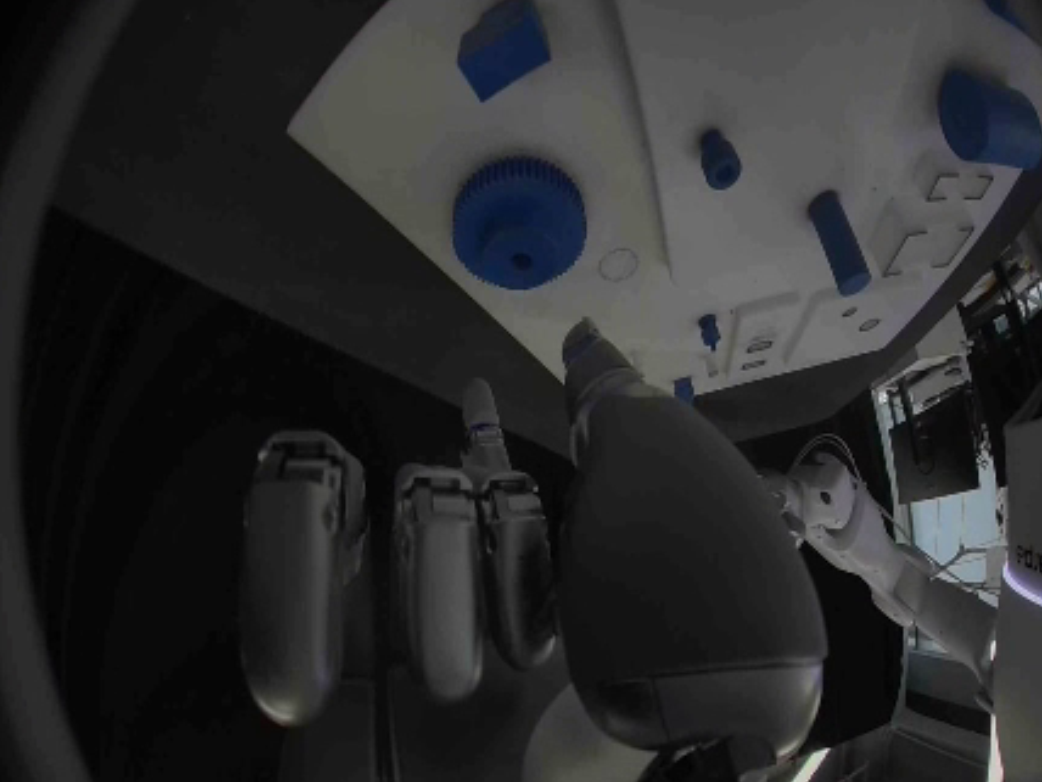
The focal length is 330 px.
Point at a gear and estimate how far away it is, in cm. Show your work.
Location: (519, 222)
Edge pixels: (518, 157), (518, 291)
Span in pixels = 291 - 157 = 134 px
Real span ~ 5.1 cm
Depth = focal length * real span / span in pixels = 330 * 5.1 / 134 = 12.6 cm
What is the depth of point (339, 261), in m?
0.147
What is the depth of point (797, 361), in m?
0.301
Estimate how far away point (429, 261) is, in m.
0.160
